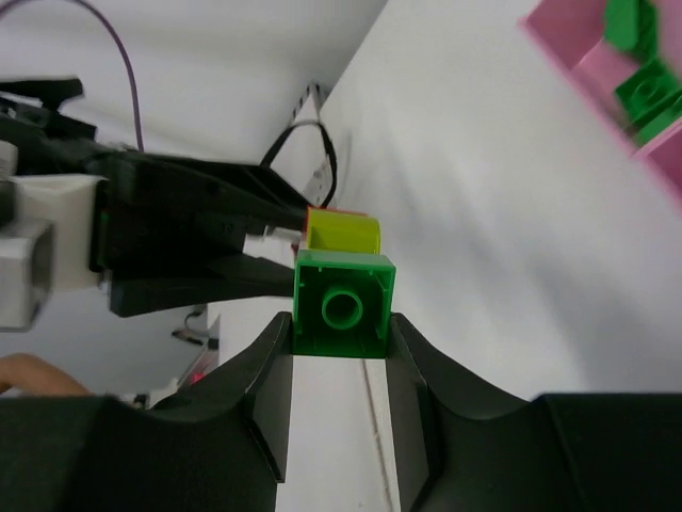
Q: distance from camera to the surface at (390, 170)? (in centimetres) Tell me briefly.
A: The distance from the camera to the surface at (390, 170) is 53 cm.
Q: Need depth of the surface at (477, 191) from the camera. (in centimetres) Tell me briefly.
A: From where the picture was taken, the surface at (477, 191) is about 40 cm away.
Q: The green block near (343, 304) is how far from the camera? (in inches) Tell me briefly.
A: The green block near (343, 304) sits 6 in from the camera.
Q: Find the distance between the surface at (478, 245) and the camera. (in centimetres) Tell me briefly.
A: From the lens, the surface at (478, 245) is about 39 cm away.
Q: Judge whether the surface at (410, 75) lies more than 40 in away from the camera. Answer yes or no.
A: no
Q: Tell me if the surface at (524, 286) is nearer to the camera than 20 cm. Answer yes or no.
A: no
